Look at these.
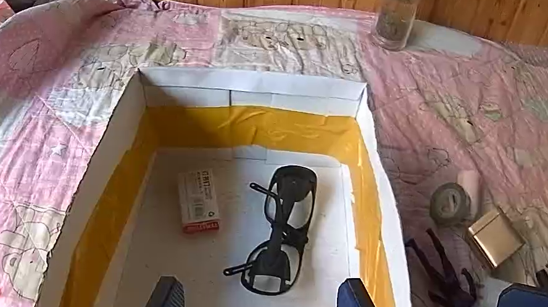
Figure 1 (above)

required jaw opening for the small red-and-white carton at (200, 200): 1.5in
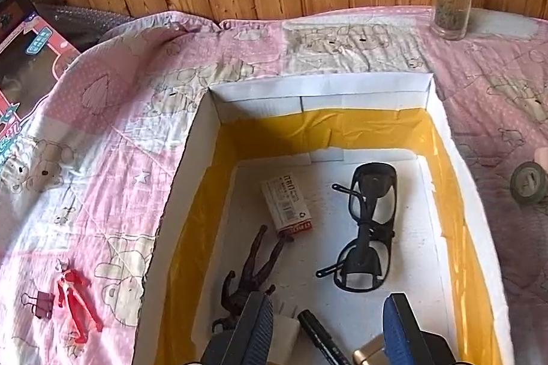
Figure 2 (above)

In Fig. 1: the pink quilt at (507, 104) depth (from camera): 21.3in
